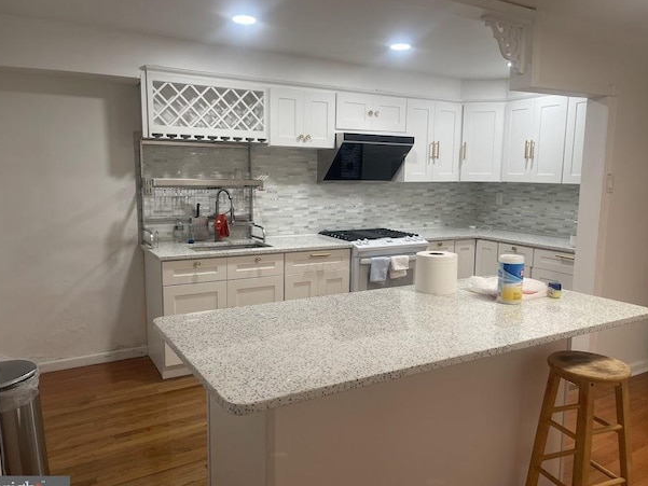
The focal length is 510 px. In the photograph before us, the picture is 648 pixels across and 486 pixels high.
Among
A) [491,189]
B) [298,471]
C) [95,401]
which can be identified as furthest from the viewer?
[491,189]

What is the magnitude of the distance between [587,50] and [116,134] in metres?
3.16

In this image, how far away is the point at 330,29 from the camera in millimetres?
3197

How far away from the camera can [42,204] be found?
3.57 metres

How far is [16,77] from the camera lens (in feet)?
11.2

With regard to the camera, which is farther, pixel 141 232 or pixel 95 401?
pixel 141 232

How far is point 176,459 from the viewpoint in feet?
8.48

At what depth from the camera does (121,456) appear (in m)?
2.61

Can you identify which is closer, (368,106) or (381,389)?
(381,389)

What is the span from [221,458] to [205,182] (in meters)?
2.27

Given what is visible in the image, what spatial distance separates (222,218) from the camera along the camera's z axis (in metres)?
3.95

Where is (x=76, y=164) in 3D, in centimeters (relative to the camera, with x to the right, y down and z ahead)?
(-174, -55, 363)

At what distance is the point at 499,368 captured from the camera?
2.04 m

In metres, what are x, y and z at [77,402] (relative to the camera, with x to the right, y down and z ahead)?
(-1.54, 0.99, 3.21)

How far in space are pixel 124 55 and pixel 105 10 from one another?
1.57 feet

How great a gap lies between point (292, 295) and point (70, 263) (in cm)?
161

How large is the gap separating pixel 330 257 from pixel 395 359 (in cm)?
252

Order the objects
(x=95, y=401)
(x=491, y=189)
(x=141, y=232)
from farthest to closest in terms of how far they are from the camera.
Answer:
(x=491, y=189) > (x=141, y=232) > (x=95, y=401)

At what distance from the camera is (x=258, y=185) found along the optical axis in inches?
157

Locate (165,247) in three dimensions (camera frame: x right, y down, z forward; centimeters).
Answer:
(-115, 3, 373)

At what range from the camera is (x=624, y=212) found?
3426mm

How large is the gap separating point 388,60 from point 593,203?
1.86 metres

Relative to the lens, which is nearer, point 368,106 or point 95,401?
point 95,401
